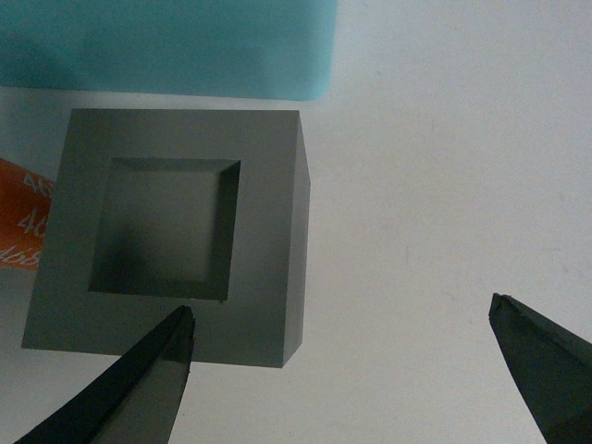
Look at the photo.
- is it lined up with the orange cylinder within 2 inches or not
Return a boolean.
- False
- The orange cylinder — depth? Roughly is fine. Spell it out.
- Six inches.
